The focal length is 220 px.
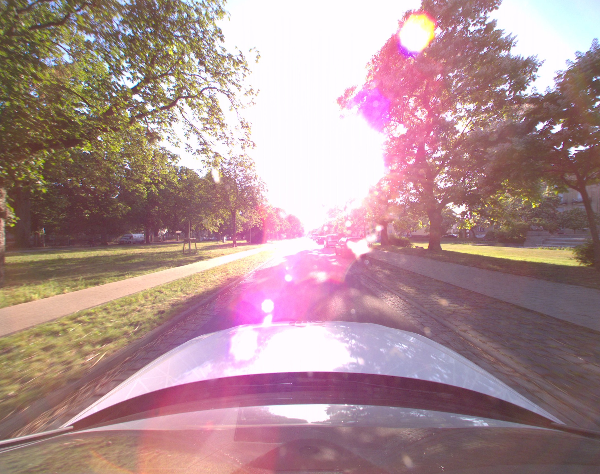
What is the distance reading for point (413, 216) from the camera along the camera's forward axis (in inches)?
610

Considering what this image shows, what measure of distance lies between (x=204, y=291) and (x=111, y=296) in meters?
2.04

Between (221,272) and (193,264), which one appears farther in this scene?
(193,264)

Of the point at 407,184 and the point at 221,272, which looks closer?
the point at 221,272

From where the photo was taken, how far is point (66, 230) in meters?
30.6

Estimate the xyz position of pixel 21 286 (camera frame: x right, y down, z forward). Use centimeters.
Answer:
(-747, 132, 593)

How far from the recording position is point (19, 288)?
5.72m

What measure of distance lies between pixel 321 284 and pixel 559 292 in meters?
5.76

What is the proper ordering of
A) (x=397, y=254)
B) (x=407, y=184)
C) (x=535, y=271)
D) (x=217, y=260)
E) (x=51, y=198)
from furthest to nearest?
(x=407, y=184), (x=397, y=254), (x=217, y=260), (x=51, y=198), (x=535, y=271)

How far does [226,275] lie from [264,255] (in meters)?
8.86

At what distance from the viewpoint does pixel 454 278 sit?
750 cm

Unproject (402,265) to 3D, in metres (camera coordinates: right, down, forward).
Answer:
(4.81, 1.44, 11.02)

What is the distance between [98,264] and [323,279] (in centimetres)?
1095

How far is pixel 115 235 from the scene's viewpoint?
55314 mm

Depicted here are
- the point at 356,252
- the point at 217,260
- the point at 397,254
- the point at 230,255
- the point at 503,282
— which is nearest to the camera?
the point at 503,282

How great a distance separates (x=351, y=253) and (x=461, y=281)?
322 inches

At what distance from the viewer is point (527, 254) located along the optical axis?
912 inches

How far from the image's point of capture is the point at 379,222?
23.7m

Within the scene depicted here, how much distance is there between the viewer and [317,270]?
1017 cm

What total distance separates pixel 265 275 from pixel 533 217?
7900 cm

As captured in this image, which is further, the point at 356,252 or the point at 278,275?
the point at 356,252

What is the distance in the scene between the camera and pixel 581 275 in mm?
6284

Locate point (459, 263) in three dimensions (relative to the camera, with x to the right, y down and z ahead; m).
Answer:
(7.22, 1.28, 10.41)
